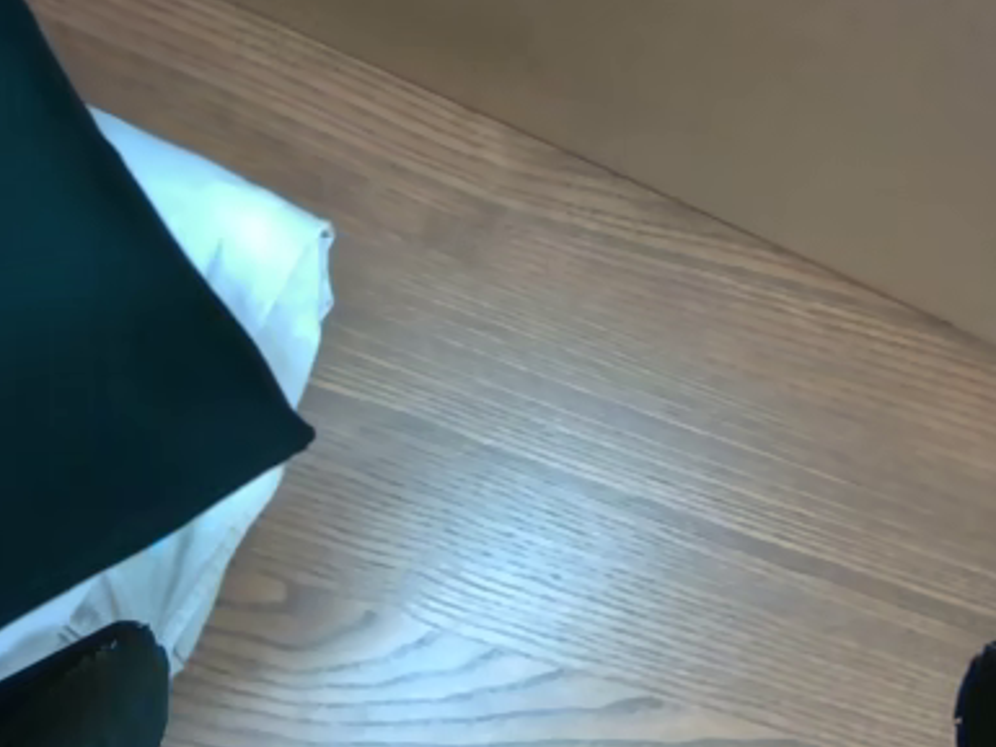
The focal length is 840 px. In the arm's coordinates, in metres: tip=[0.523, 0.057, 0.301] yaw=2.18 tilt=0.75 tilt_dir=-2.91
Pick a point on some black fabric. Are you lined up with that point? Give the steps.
Black fabric: at (11, 401)
Going straight down, the gripper lands at: (345, 592)
Offset right in the image ≈ -0.111 m
Offset up in the image ≈ 0.058 m
Image right, in the arm's axes = (cos(yaw), sin(yaw)) = (cos(2.18), sin(2.18)) = (-0.572, 0.820)
Image up, in the arm's axes = (-sin(yaw), cos(yaw)) = (-0.820, -0.572)
Move = offset right * image right + offset up * image up = -0.111 * (-0.572, 0.820) + 0.058 * (-0.820, -0.572) = (0.016, -0.124) m
Target = tip + move = (0.523, 0.057) + (0.016, -0.124) = (0.539, -0.067) m
Distance to move = sqrt(0.016^2 + (-0.124)^2) = 0.125 m
Lined up (within 0.02 m)? 0.125 >= 0.02, so no
